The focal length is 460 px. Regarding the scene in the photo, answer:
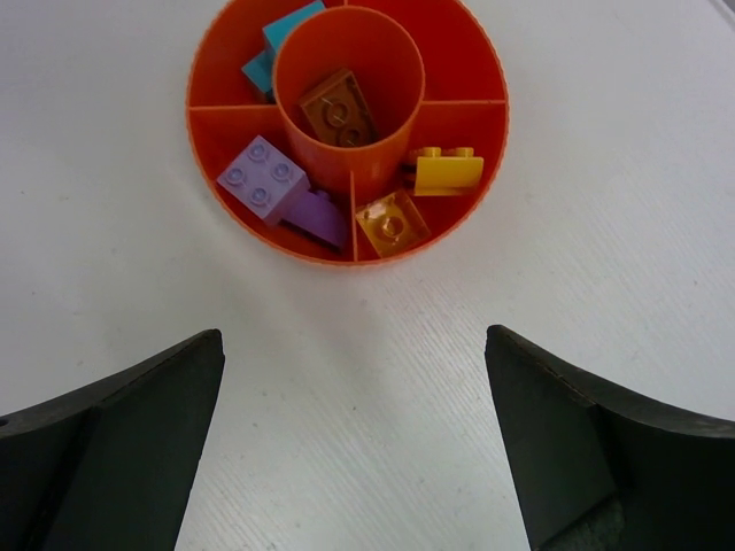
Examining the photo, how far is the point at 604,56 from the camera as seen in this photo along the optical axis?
1.044 ft

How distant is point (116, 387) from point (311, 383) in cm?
19.9

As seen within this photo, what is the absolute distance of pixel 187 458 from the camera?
12.0 centimetres

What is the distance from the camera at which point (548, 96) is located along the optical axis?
313 mm

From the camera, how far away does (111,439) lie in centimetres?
8.6

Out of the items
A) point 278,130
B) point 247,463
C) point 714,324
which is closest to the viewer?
point 278,130

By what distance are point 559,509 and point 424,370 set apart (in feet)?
0.662

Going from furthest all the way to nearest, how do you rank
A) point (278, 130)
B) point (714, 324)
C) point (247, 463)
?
point (714, 324), point (247, 463), point (278, 130)

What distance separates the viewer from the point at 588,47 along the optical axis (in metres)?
0.318

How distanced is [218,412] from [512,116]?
276 millimetres

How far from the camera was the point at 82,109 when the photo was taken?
29.6cm

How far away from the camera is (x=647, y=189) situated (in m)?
0.312

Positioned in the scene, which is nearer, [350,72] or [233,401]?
[350,72]

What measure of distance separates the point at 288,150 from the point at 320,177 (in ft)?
0.078

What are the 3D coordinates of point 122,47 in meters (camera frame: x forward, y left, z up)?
(0.300, 0.166, 0.155)

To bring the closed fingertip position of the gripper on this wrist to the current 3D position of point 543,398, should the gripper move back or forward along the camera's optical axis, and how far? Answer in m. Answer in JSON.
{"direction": "back", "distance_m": 0.051}

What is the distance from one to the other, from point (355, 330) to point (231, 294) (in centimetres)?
8.3

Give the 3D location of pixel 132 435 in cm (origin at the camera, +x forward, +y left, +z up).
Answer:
(9.3, 4.9, -3.2)

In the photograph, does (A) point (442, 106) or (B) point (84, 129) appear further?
(B) point (84, 129)

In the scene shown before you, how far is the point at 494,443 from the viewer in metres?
0.292

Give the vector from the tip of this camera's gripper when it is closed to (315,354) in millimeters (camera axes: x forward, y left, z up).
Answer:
(141, 30, -29)

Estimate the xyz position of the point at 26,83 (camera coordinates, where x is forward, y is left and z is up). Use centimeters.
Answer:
(29.5, 22.6, 12.9)

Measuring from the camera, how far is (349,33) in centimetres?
19.9

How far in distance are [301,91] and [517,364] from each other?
16.8 centimetres

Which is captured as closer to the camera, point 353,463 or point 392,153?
point 392,153

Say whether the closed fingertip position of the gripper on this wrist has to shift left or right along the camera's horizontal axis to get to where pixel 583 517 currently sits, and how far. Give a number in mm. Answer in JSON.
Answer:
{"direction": "right", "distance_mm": 44}

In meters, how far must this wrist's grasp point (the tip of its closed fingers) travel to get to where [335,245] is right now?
0.097
